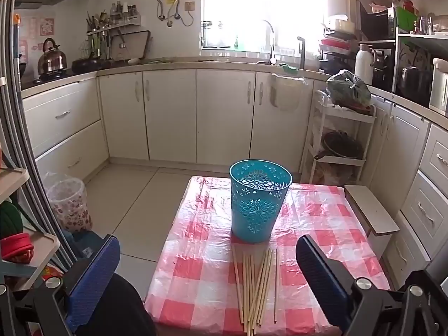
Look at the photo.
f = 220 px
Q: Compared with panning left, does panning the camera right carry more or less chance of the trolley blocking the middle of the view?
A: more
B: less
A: A: more
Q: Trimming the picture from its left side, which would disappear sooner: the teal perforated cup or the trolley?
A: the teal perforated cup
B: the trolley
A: A: the teal perforated cup
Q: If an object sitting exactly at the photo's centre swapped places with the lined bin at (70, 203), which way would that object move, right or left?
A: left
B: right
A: A: left
